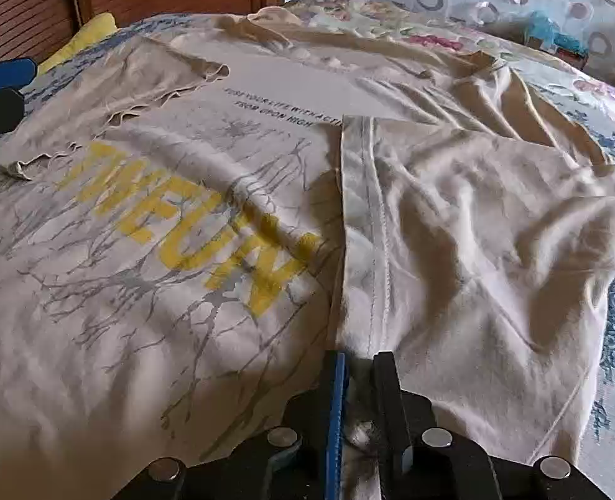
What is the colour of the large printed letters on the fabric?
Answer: Yellow
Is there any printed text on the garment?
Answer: Yes, there is.
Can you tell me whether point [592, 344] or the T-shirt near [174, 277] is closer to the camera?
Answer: Point [592, 344].
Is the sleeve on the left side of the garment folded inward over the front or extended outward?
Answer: Folded inward over the front
